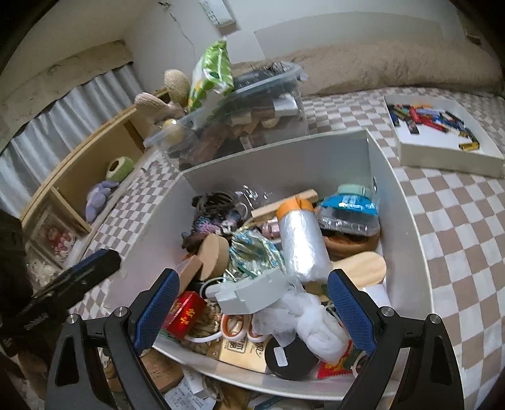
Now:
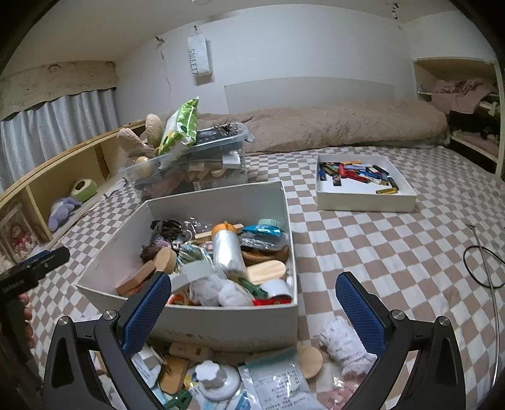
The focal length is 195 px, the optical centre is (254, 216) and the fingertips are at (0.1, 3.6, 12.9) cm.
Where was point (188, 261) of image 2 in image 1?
[246, 256]
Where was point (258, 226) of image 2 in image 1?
[344, 200]
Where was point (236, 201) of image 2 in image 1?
[302, 159]
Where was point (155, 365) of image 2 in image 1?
[208, 396]
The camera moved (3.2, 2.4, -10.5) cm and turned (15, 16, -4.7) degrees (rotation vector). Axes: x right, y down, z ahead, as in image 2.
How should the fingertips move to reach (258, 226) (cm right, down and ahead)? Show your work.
In image 1: (344, 200)
Lens distortion: small
With the camera's turn undone = (344, 200) rotated by (-15, -16, 4.7) degrees = (284, 256)
Shift in y = 256 − 226 = 30 px
Pixels from centre = 256 − 216 = 40 px
Depth = (focal length × move down − pixels from centre × move ahead) ÷ shift = (195 × 2.4 − 40 × (-10.5)) ÷ 30 = (468 − (-420)) ÷ 30 = 888 ÷ 30 = 29.6 cm
Right of the camera = (x − centre x) × depth ÷ focal length = (258 − 254) × 29.6 ÷ 195 = 0.6 cm
Down from the camera = (y − centre y) × depth ÷ focal length = (226 − 216) × 29.6 ÷ 195 = 1.5 cm
From the fingertips = (right, down, depth) − fingertips = (0.6, 1.5, 29.6) − (0.1, 3.6, 12.9) = (0.5, -2.1, 16.7) cm
Between the fingers? no
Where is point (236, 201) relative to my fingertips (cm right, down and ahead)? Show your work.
In image 1: (302, 159)
Lens distortion: too large to triangulate
Depth by eye ≈ 37.8 cm
Right of the camera = (x − centre x) × depth ÷ focal length = (236 − 254) × 37.8 ÷ 195 = -3.5 cm
Down from the camera = (y − centre y) × depth ÷ focal length = (201 − 216) × 37.8 ÷ 195 = -2.9 cm
From the fingertips = (right, down, depth) − fingertips = (-3.5, -2.9, 37.8) − (0.1, 3.6, 12.9) = (-3.6, -6.5, 24.9) cm
Between the fingers? no
